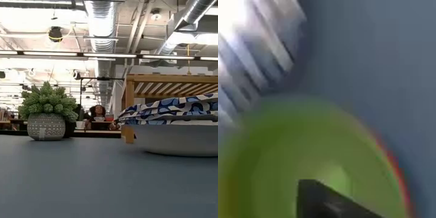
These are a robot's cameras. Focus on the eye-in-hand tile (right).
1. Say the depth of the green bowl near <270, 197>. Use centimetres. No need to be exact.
approximately 30 centimetres
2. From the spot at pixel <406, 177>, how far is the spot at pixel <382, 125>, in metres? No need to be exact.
approximately 0.03 metres
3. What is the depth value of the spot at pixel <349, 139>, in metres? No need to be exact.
approximately 0.28 metres
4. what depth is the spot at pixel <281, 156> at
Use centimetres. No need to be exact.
approximately 30 centimetres
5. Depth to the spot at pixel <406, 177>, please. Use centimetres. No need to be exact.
approximately 28 centimetres
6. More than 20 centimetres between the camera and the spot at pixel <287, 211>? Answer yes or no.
yes
